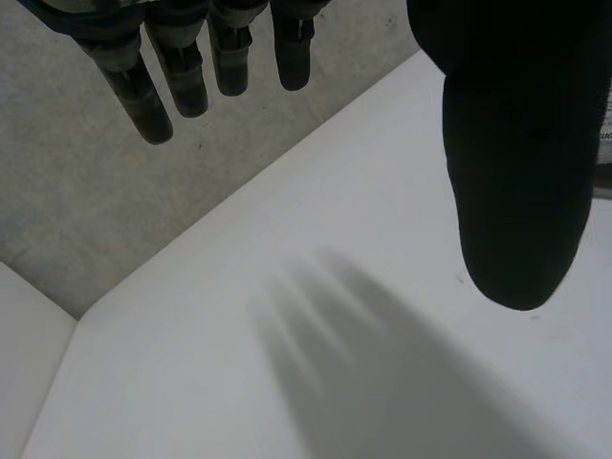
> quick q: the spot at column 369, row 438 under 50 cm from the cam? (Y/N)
Y
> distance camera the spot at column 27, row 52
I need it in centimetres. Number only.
53
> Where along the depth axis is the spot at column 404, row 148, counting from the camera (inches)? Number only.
19
